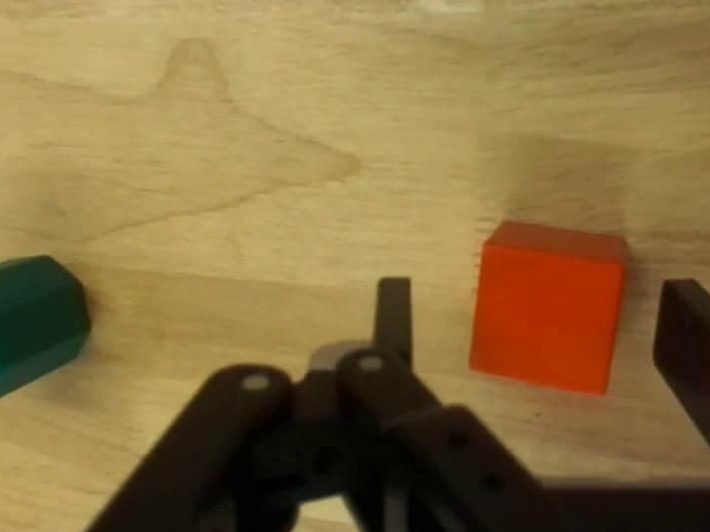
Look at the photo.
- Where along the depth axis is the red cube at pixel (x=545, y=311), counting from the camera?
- Approx. 16.5 cm
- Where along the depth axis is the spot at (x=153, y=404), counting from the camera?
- Approx. 24.8 cm
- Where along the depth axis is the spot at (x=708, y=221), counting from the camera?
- Approx. 17.5 cm
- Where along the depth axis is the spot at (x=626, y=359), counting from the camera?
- Approx. 19.0 cm
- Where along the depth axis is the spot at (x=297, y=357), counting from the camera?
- Approx. 22.5 cm
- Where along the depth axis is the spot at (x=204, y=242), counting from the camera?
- Approx. 22.6 cm
